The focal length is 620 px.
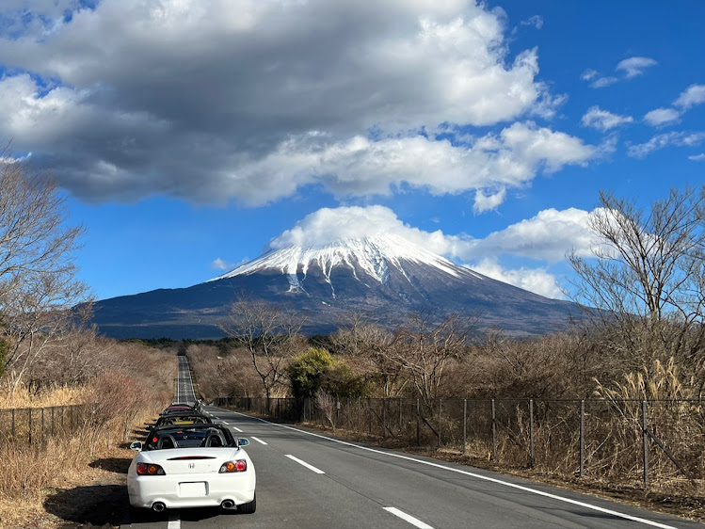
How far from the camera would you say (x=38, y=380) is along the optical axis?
31184 mm

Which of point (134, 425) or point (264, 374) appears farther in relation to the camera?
point (264, 374)

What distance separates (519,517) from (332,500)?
2.83m

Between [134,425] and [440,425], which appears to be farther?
[134,425]

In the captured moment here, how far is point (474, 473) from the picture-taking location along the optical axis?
520 inches

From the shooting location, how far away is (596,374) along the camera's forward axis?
1640 centimetres

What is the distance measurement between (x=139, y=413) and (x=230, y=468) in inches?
999

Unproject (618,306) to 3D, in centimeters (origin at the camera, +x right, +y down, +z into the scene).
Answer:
(851, 134, 1976)

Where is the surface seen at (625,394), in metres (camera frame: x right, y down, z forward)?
(6.12, 2.92, 13.85)

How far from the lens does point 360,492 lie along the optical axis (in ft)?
33.3

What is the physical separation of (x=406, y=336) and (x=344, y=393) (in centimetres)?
1370

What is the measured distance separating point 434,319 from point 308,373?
1980 cm

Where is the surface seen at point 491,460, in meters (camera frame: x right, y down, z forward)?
(3.50, 4.94, 15.54)

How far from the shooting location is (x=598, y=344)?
17.3 metres

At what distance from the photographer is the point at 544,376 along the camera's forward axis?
17.4 metres

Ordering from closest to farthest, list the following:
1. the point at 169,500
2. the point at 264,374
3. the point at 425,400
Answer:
1. the point at 169,500
2. the point at 425,400
3. the point at 264,374

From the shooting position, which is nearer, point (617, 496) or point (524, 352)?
point (617, 496)

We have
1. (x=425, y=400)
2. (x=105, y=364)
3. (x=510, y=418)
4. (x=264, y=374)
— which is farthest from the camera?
(x=264, y=374)

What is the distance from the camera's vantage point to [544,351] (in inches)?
727

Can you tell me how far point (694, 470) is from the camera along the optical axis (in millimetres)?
12283

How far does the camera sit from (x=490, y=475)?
12911 mm

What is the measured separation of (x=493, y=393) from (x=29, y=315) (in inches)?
821

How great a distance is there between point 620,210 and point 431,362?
8524mm
